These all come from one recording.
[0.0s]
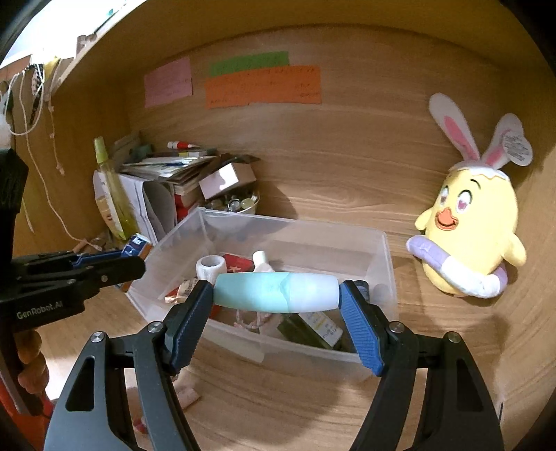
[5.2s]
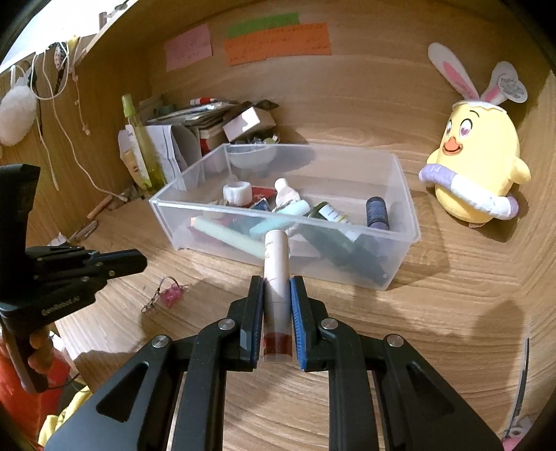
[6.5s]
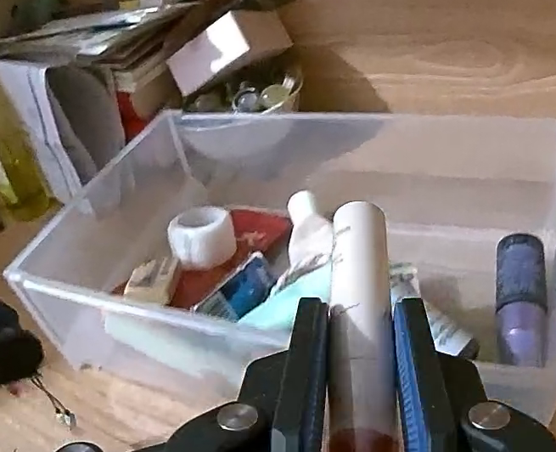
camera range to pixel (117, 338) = 24.0 cm.
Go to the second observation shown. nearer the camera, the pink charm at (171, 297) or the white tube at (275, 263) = The white tube.
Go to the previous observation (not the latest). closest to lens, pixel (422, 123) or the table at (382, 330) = The table at (382, 330).
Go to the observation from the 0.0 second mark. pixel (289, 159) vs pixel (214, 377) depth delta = 17.7 cm.
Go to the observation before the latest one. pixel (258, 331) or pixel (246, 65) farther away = Pixel (246, 65).
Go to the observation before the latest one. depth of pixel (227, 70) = 34.3 cm.
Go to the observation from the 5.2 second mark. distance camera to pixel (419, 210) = 26.0 cm.
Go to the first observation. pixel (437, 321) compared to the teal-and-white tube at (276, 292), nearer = The teal-and-white tube at (276, 292).
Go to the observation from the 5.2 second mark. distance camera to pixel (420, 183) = 31.1 cm.
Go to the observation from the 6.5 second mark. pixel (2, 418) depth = 27.0 cm.
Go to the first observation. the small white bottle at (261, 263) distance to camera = 28.1 cm.
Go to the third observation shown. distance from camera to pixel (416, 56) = 37.8 cm.
